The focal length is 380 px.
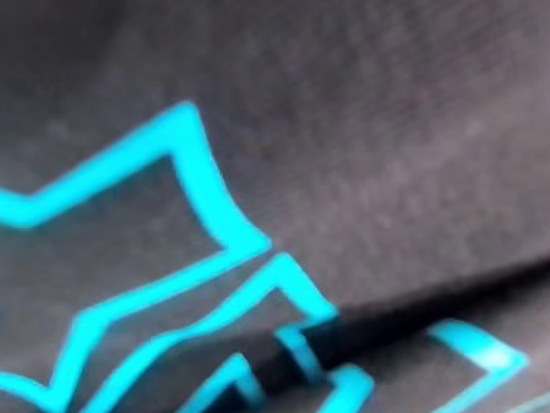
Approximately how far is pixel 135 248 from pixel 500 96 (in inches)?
2.61

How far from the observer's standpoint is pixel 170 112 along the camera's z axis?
0.061 metres

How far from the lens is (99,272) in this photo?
7.3 cm

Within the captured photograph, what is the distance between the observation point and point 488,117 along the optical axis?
0.197 ft

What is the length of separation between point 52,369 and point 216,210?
1.88 inches

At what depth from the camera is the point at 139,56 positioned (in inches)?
2.33

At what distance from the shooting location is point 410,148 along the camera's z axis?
63 mm

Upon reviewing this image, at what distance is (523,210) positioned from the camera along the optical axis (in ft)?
0.221

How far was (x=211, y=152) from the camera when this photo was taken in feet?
0.205

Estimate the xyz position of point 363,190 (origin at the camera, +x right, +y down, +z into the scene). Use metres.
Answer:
(0.016, -0.003, 0.068)

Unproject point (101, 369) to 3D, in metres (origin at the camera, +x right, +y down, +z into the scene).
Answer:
(-0.032, 0.031, 0.074)

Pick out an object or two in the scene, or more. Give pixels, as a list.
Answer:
- black fabric garment (320, 159)

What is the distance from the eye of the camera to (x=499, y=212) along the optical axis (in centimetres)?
6.9

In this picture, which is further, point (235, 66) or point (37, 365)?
point (37, 365)

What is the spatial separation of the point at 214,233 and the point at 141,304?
22 millimetres
